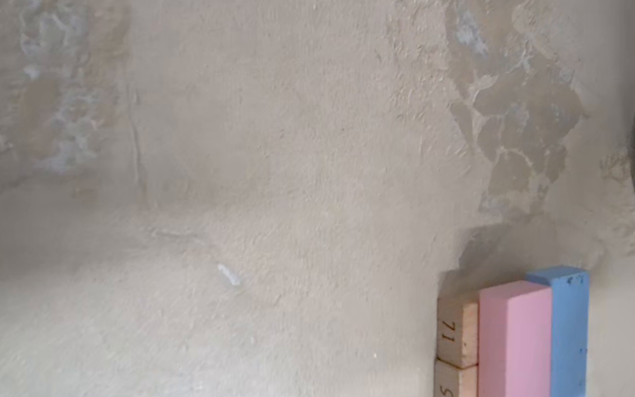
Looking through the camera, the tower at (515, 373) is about 7.8 in away.
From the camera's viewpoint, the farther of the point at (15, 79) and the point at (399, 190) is the point at (399, 190).
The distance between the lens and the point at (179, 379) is 6.1 in.
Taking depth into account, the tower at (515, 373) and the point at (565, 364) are 1.4 in apart.
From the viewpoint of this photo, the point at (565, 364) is 8.5 in away.
